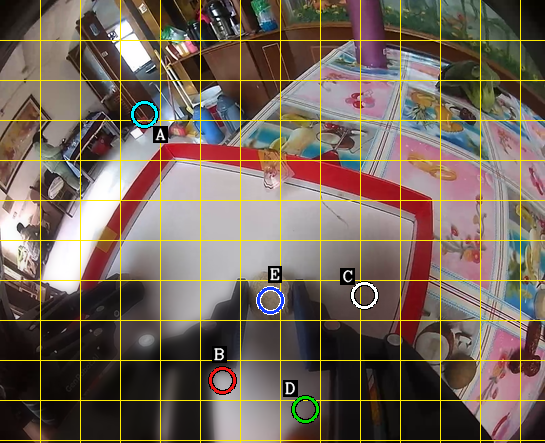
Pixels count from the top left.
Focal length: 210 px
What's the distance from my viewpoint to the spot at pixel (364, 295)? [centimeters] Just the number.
11.7
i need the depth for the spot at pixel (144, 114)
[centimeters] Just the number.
252.6
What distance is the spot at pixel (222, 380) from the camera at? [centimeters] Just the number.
11.0
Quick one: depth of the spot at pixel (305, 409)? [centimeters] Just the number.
9.2
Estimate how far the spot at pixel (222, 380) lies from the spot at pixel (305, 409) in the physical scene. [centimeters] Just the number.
5.7
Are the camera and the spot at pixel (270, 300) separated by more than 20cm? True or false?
false
